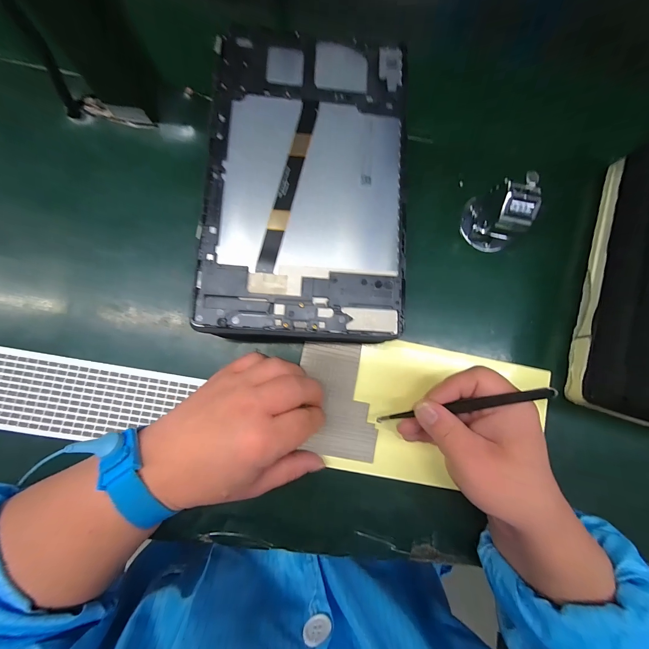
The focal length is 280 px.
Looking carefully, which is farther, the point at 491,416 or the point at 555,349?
the point at 555,349

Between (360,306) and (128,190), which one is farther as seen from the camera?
(128,190)

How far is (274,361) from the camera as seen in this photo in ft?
0.716

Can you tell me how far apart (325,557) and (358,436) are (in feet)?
0.357

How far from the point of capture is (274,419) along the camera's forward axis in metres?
0.191

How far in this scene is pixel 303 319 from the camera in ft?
0.662

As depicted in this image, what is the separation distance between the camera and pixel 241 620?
19.4 cm

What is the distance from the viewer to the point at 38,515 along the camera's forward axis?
175 millimetres

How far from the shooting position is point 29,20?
194 mm

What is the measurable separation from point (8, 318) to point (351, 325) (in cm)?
28.7

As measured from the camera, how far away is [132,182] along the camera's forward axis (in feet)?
0.865

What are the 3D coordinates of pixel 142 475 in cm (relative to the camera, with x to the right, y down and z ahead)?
(-11.4, 9.4, 17.7)

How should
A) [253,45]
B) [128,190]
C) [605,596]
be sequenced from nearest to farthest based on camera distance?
[605,596] < [253,45] < [128,190]

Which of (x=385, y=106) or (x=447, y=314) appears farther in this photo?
(x=447, y=314)

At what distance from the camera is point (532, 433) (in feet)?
0.633

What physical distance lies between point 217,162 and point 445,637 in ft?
1.355

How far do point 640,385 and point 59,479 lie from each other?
1.378ft

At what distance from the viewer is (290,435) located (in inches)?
7.64

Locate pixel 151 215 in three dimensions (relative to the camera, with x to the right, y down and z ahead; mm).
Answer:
(-166, -104, 272)

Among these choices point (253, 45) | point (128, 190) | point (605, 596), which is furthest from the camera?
point (128, 190)

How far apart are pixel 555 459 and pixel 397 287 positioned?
36.2cm

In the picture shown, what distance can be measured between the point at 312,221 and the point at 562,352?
0.268 m

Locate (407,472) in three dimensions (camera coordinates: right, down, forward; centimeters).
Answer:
(7.2, 12.8, 24.5)
